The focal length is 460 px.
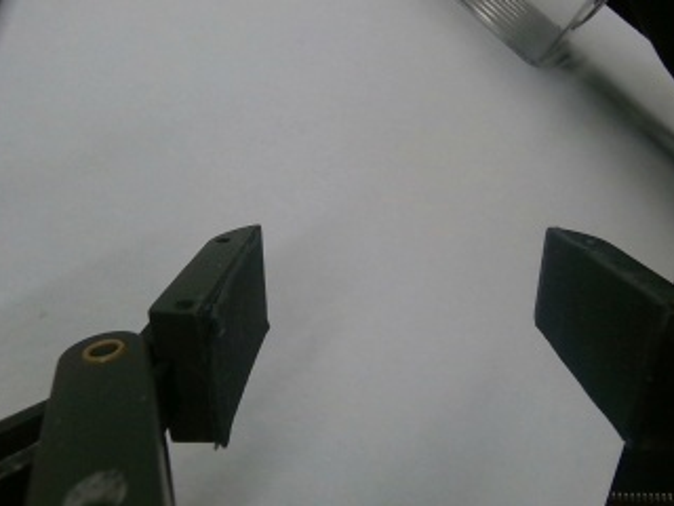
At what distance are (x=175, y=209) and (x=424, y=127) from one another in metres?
0.147

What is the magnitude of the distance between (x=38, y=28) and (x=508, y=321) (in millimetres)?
239

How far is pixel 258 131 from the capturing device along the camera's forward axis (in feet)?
0.686

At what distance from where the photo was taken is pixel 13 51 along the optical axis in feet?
0.603

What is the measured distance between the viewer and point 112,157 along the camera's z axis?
177mm

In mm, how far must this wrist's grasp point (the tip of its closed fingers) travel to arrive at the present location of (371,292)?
79

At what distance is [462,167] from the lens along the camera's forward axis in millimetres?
251

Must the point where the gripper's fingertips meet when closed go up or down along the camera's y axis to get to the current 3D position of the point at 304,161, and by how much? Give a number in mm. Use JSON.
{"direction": "up", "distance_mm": 44}

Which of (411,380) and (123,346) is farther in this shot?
(411,380)

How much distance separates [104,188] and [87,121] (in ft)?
0.107

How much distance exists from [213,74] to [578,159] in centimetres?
23.7

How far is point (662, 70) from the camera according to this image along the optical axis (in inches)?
17.19

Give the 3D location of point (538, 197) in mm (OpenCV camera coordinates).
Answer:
(118, -33, 263)

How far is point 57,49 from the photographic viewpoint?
192 millimetres

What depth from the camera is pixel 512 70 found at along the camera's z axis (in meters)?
0.326

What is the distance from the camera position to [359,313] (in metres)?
0.181

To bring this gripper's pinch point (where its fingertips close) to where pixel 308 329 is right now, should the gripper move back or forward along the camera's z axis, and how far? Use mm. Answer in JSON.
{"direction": "forward", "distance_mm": 59}

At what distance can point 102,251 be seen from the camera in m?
0.157

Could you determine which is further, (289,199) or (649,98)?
(649,98)

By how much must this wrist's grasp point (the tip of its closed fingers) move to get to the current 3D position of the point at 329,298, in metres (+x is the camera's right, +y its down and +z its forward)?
(-0.017, 0.016, 0.069)

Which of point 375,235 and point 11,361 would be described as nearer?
point 11,361

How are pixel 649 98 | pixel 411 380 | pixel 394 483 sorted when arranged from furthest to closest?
pixel 649 98 > pixel 411 380 > pixel 394 483

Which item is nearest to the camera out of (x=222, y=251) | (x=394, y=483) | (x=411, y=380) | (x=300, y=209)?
(x=222, y=251)

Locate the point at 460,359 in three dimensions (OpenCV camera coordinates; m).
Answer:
(0.051, 0.044, 0.187)

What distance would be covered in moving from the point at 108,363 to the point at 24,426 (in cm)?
1.3

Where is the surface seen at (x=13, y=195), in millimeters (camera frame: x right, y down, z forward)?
(-108, -19, 156)
